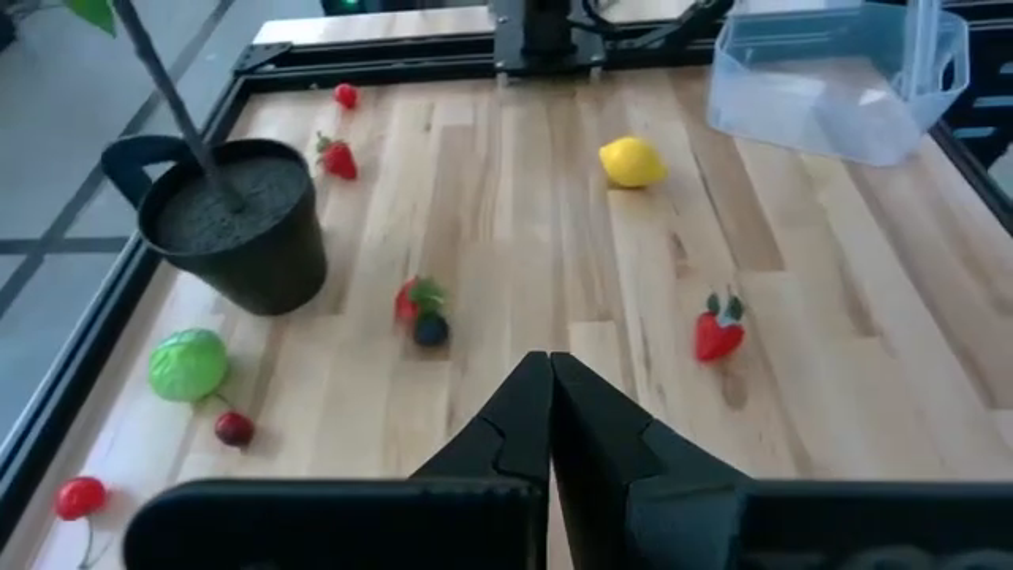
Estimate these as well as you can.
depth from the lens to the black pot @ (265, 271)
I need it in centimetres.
Around 35.7 centimetres.
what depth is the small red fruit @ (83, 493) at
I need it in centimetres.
About 31.5 centimetres from the camera.
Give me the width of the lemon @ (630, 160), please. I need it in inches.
roughly 1.8 inches
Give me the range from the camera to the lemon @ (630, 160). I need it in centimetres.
Roughly 44.5 centimetres.
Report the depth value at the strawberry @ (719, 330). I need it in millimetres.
That's 344 millimetres.
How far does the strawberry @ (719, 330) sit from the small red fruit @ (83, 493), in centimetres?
Somewhere around 41.8 centimetres.
